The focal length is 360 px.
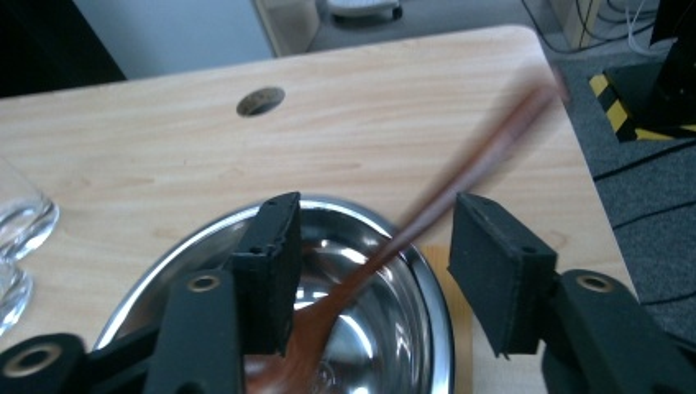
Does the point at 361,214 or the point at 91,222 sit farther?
the point at 91,222

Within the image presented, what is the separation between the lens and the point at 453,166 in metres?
0.228

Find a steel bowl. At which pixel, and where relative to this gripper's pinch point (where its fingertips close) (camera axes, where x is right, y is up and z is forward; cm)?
(386,320), offset (0.8, -4.5, 3.5)

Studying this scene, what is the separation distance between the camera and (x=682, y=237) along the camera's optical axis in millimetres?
768

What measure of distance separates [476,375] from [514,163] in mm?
128

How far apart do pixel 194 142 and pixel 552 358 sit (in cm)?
32.2

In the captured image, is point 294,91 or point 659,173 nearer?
point 294,91

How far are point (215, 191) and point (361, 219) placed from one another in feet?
0.513

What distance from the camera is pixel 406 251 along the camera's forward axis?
5.26 inches

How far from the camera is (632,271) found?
0.745 metres

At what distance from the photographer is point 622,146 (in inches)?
37.88

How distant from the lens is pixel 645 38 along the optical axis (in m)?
1.239

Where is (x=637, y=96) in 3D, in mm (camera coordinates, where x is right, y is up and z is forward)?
(857, 297, 1041)

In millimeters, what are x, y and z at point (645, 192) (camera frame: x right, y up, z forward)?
(725, 10, 857)

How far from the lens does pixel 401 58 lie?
1.102 ft

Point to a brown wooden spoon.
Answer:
[458, 179]

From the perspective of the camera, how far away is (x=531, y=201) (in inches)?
7.75

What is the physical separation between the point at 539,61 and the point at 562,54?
1.264 metres

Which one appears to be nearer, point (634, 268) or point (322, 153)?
point (322, 153)
